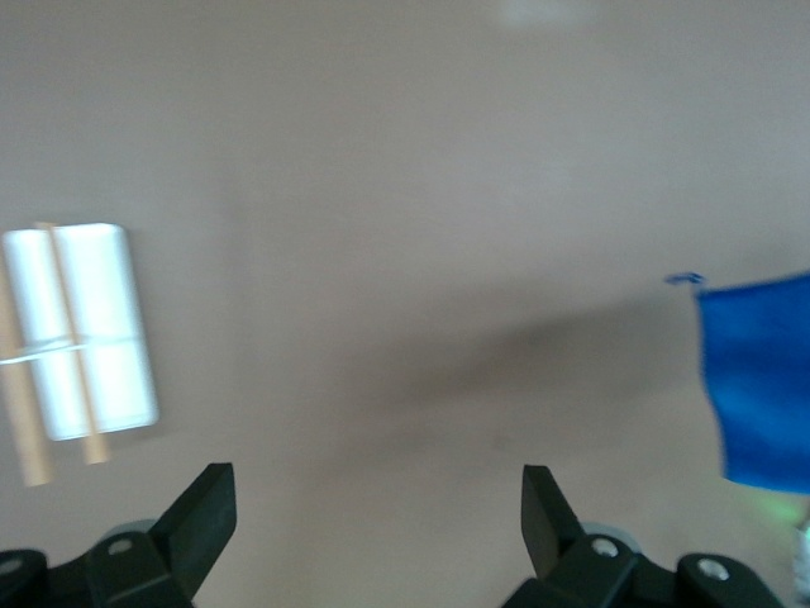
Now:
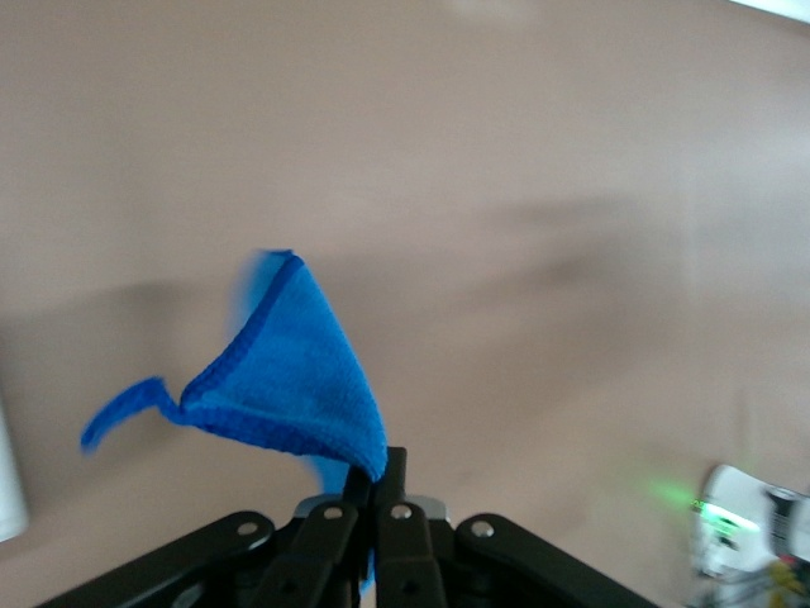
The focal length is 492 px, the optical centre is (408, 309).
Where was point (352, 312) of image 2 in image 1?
[392, 290]
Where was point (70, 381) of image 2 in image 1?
[183, 328]
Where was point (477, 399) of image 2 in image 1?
[514, 375]
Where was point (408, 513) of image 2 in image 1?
on the gripper
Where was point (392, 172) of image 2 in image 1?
[433, 173]
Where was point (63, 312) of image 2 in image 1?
[180, 280]
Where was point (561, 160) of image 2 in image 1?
[617, 151]
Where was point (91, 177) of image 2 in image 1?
[199, 188]
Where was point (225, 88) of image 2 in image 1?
[292, 115]
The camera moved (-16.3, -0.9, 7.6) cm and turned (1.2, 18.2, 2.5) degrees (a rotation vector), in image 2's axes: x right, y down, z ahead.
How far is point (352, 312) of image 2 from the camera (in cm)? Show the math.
Match in image 1: (392, 290)
Lens distortion: small
Corrected for the turn = (392, 290) rotated by (-1.2, -18.2, -2.5) degrees = (228, 304)
Disparity in x = 228 - 352 = -124 px
Pixels from centre = 228 - 408 = -180 px
Depth = (focal length * move right - pixels from centre * move ahead) / disparity = (492 * (-16.3) - (-180) * 7.6) / (-124) = (-8019.6 - (-1368)) / (-124) = -6651.6 / (-124) = 53.6 cm
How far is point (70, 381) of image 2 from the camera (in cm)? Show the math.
Match in image 1: (183, 328)
Lens distortion: small
Corrected for the turn = (183, 328) rotated by (-1.2, -18.2, -2.5) degrees = (-46, 360)
Disparity in x = -46 - 70 = -116 px
Pixels from centre = -46 - 408 = -454 px
Depth = (focal length * move right - pixels from centre * move ahead) / disparity = (492 * (-16.3) - (-454) * 7.6) / (-116) = (-8019.6 - (-3450.4)) / (-116) = -4569.2 / (-116) = 39.4 cm
